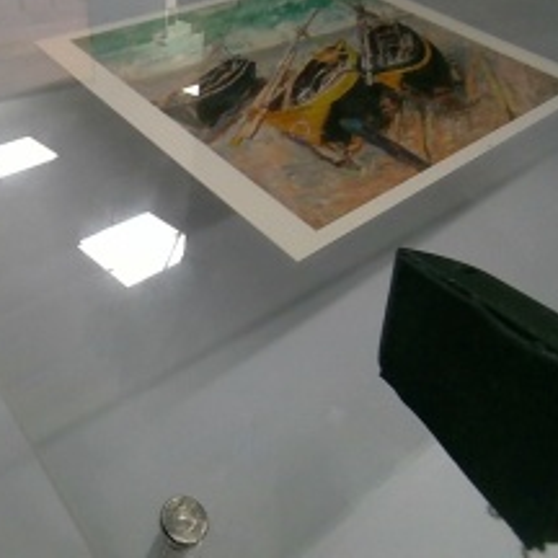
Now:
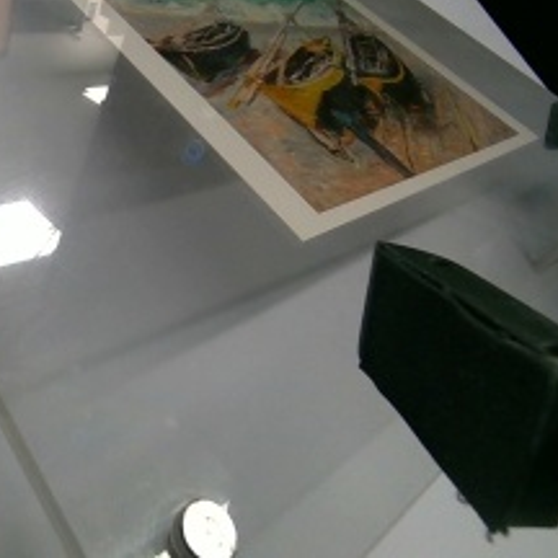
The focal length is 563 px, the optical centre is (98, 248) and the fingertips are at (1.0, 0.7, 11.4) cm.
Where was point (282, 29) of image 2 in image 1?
[292, 47]
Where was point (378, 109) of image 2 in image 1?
[394, 104]
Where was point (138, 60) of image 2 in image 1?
[143, 124]
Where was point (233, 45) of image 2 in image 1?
[238, 81]
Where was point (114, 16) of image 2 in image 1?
[122, 87]
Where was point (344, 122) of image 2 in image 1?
[353, 129]
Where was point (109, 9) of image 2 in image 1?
[118, 81]
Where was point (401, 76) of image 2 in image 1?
[427, 59]
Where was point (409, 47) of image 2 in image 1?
[439, 23]
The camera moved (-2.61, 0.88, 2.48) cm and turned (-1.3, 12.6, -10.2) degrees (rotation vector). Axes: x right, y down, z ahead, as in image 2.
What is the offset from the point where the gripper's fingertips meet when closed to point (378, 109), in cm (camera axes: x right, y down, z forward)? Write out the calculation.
In image 1: (394, 104)
Lens distortion: small
Corrected for the turn = (394, 104) rotated by (1.3, -12.6, 10.2) degrees = (271, 143)
Shift in x = 271 - 378 = -107 px
Pixels from centre = 271 - 98 = 173 px
Depth = (focal length × move right - pixels from centre × move ahead) / shift = (563 × (-2.61) - 173 × 2.48) / (-107) = (-1469.43 - 429.04) / (-107) = -1898.47 / (-107) = 17.7 cm
Right of the camera = (x - centre x) × depth / focal length = (378 - 98) × 17.7 / 563 = 8.8 cm
Down from the camera = (y - centre y) × depth / focal length = (109 - 248) × 17.7 / 563 = -4.4 cm
From the fingertips = (right, down, depth) - fingertips = (8.8, -4.4, 17.7) - (1.0, 0.7, 11.4) = (7.8, -5.1, 6.3) cm
Between the fingers? no
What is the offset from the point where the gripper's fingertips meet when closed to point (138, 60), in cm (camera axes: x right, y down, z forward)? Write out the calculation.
In image 1: (143, 124)
Lens distortion: small
Corrected for the turn = (143, 124) rotated by (1.3, -12.6, 10.2) degrees = (42, 109)
Shift in x = 42 - 138 = -96 px
Pixels from centre = 42 - 98 = -56 px
Depth = (focal length × move right - pixels from centre × move ahead) / shift = (563 × (-2.61) - (-56) × 2.48) / (-96) = (-1469.43 - (-138.88)) / (-96) = -1330.55 / (-96) = 13.9 cm
Right of the camera = (x - centre x) × depth / focal length = (138 - 98) × 13.9 / 563 = 1.0 cm
Down from the camera = (y - centre y) × depth / focal length = (60 - 248) × 13.9 / 563 = -4.6 cm
From the fingertips = (right, down, depth) - fingertips = (1.0, -4.6, 13.9) - (1.0, 0.7, 11.4) = (0.0, -5.3, 2.5) cm
Between the fingers? no
